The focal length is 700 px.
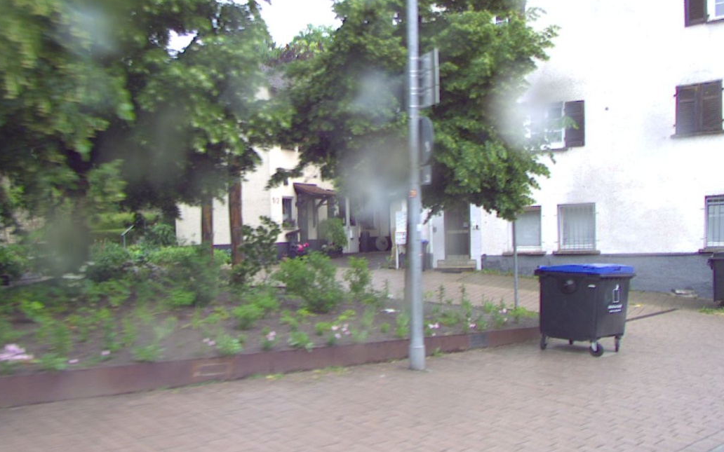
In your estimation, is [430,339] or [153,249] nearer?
[430,339]

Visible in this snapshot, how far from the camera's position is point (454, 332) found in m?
10.4

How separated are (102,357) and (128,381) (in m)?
0.34

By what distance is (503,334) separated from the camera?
11.4 metres

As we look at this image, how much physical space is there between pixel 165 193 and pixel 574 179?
41.4ft

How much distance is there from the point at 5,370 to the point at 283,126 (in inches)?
286

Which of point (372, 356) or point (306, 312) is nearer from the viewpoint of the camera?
point (372, 356)

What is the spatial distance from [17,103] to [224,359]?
3.33m

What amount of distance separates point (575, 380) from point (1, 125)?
7.05m

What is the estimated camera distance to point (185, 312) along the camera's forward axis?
379 inches

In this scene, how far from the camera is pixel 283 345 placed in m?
8.09

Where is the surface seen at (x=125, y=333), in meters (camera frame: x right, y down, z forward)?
(-2.59, 1.13, 7.28)

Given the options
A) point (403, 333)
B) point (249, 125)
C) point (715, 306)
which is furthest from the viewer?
point (715, 306)

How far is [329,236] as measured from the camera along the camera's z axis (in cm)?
2766

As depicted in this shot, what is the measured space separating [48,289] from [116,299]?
2.19 metres

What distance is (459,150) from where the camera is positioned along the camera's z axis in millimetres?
11761

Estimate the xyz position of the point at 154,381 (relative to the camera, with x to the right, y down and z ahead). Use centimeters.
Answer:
(-207, 149, 667)

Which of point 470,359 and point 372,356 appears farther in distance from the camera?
point 470,359

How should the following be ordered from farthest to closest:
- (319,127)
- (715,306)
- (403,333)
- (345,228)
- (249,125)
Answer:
(345,228)
(715,306)
(319,127)
(249,125)
(403,333)

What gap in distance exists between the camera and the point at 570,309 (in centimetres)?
1105

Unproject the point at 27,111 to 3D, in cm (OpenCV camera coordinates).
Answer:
(-333, -113, 660)

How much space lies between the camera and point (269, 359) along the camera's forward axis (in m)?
7.81

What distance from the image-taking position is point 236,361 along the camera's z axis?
744cm
